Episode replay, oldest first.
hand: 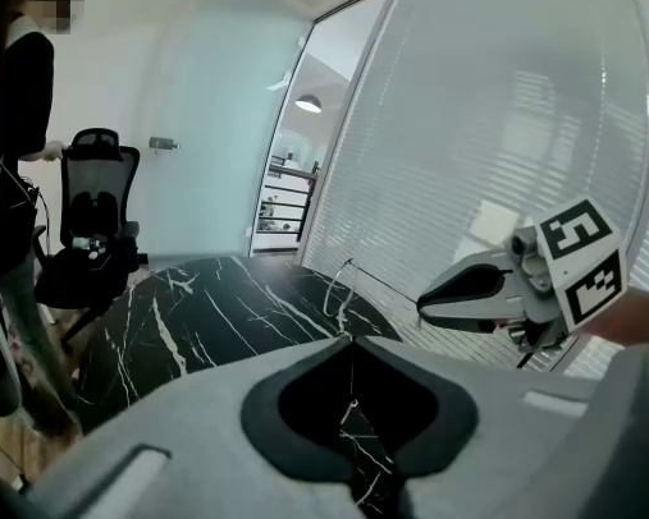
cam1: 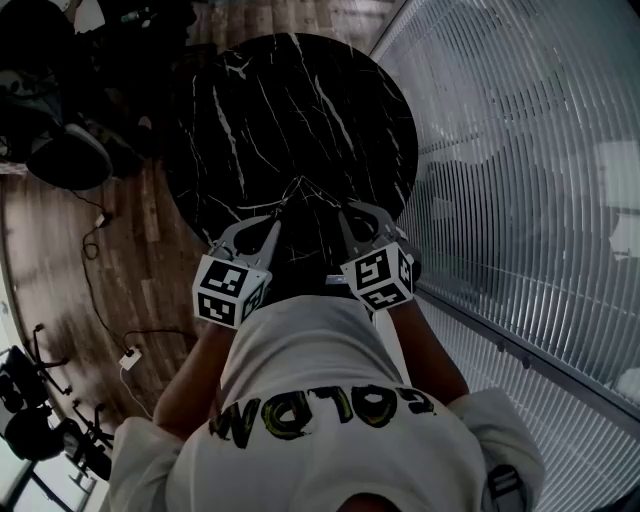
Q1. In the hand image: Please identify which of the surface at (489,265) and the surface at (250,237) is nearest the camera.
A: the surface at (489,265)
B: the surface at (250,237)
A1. A

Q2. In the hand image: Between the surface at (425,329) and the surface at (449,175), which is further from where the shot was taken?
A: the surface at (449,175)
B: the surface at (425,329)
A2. B

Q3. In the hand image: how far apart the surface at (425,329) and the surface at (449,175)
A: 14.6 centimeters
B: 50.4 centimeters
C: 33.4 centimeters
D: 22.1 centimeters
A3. B

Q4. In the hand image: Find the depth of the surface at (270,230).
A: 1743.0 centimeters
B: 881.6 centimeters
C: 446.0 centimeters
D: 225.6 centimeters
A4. D

